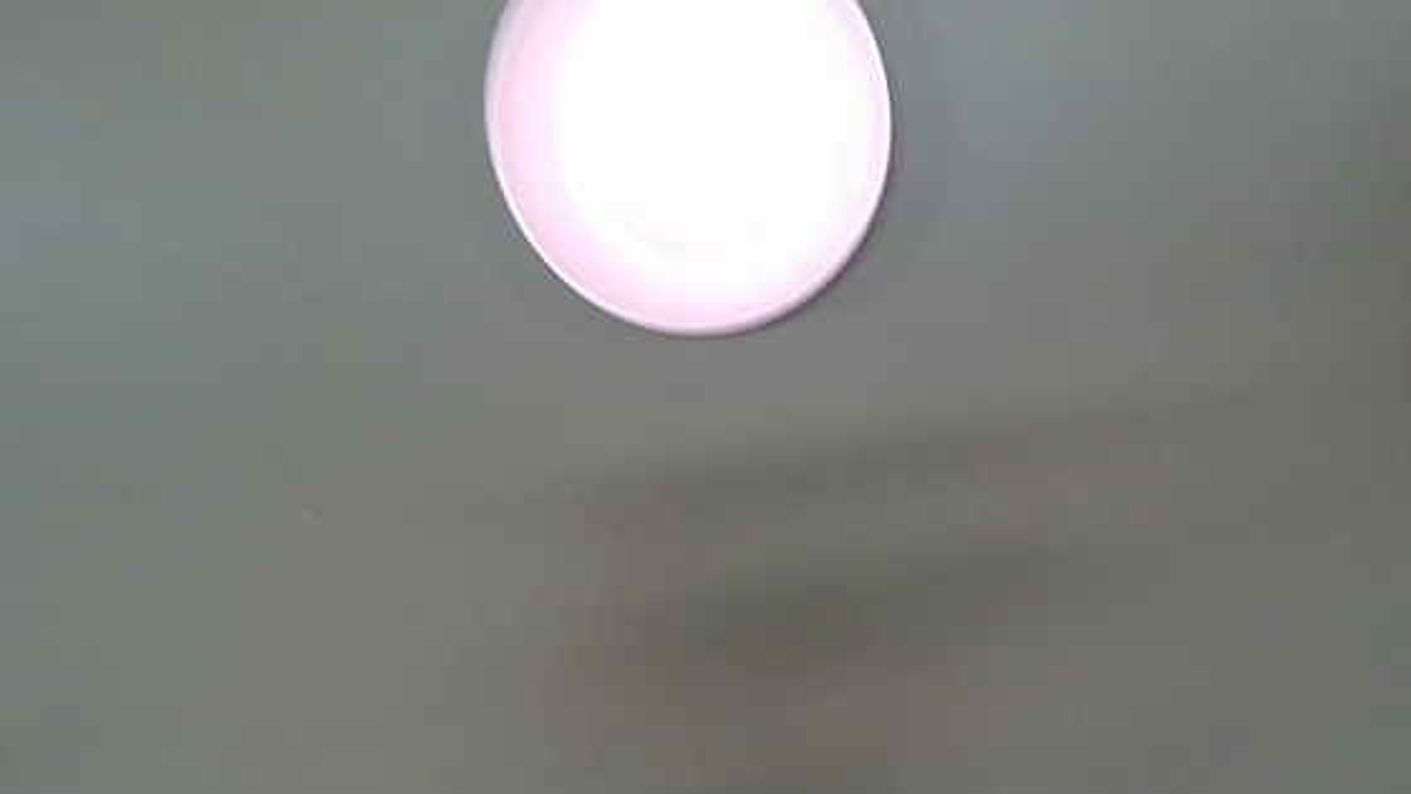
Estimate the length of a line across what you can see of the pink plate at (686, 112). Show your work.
True span ≈ 19.8 cm
Edge pixels: (485, 117), (890, 117)
Span in the image = 890 − 485 = 405 px
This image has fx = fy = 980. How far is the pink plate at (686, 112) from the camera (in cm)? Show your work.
Distance from the camera = focal length × true span / span in the image = 980 × 19.8 / 405 = 47.9 cm
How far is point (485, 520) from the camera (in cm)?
55.9
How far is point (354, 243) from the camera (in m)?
0.517
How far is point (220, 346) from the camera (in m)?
0.533
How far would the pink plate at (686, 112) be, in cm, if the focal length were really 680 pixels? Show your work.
Distance from the camera = focal length × true span / span in the image = 680 × 19.8 / 405 = 33.2 cm
